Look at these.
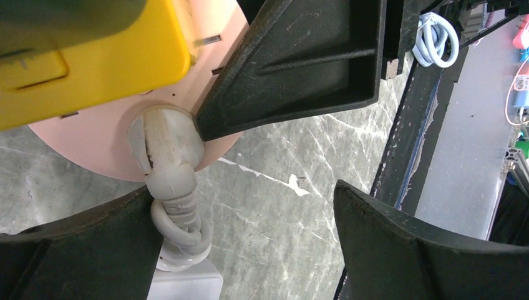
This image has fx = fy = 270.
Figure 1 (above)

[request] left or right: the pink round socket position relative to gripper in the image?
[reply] Left.
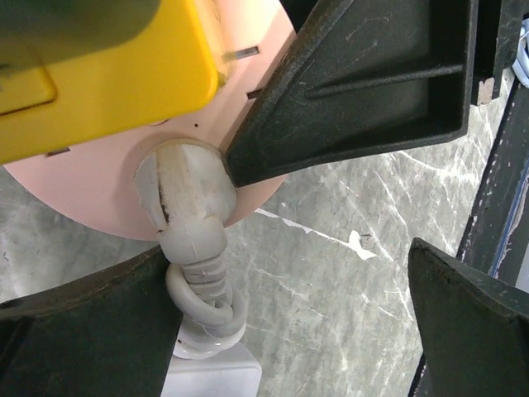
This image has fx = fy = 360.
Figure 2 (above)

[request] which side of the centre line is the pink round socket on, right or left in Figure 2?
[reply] Left.
